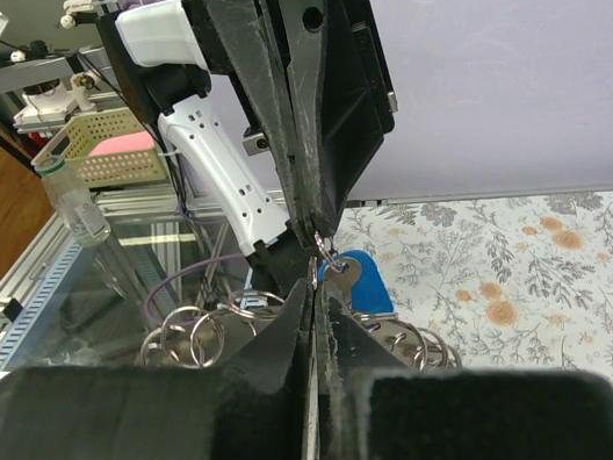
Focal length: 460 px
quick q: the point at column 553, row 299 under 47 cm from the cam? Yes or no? No
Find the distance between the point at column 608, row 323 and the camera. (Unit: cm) 55.4 cm
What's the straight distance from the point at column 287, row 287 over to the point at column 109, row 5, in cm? 50.0 cm
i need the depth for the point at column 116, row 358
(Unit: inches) 25.7 in
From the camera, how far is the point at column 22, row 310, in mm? 749 mm
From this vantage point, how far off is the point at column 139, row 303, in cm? 72.6 cm
